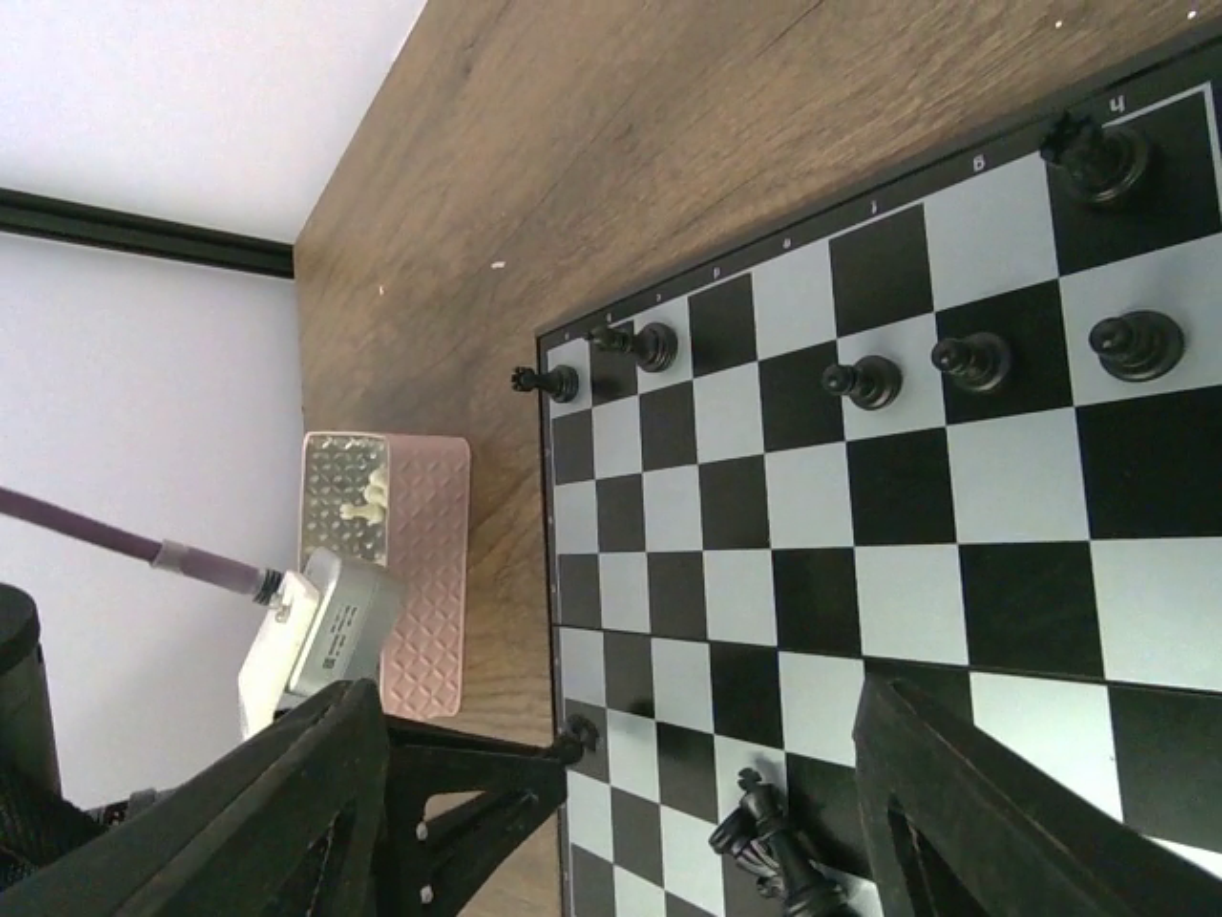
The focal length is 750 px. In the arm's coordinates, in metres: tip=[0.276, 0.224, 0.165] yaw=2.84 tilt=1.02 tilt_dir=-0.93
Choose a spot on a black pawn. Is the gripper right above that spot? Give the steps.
Black pawn: pixel (1138, 344)
Where the gripper would land: (1072, 636)
Gap right in the picture ≈ 0.022 m
Gap up in the picture ≈ 0.063 m
Picture right, in the arm's axes = (cos(yaw), sin(yaw)) = (cos(2.84), sin(2.84)) = (-0.955, 0.297)
Picture up, in the arm's axes = (-sin(yaw), cos(yaw)) = (-0.297, -0.955)
Move = gap right × picture right + gap up × picture up = 0.022 × (-0.955, 0.297) + 0.063 × (-0.297, -0.955) = (-0.040, -0.054) m
Goal = tip + move = (0.276, 0.224) + (-0.040, -0.054) = (0.236, 0.170) m
Distance to move = √((-0.040)² + (-0.054)²) = 0.067 m
Lined up (within 0.02 m)? 0.067 ≥ 0.02, so no
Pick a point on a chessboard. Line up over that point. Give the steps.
Chessboard: pixel (804, 501)
Where the gripper would land: (1072, 636)
Gap right in the picture ≈ -0.075 m
Gap up in the picture ≈ 0.033 m
Picture right, in the arm's axes = (cos(yaw), sin(yaw)) = (cos(2.84), sin(2.84)) = (-0.955, 0.297)
Picture up, in the arm's axes = (-sin(yaw), cos(yaw)) = (-0.297, -0.955)
Move = gap right × picture right + gap up × picture up = -0.075 × (-0.955, 0.297) + 0.033 × (-0.297, -0.955) = (0.062, -0.054) m
Goal = tip + move = (0.276, 0.224) + (0.062, -0.054) = (0.338, 0.170) m
Distance to move = √(0.062² + (-0.054)²) = 0.082 m
Lined up already (within 0.02 m)? 0.082 ≥ 0.02, so no
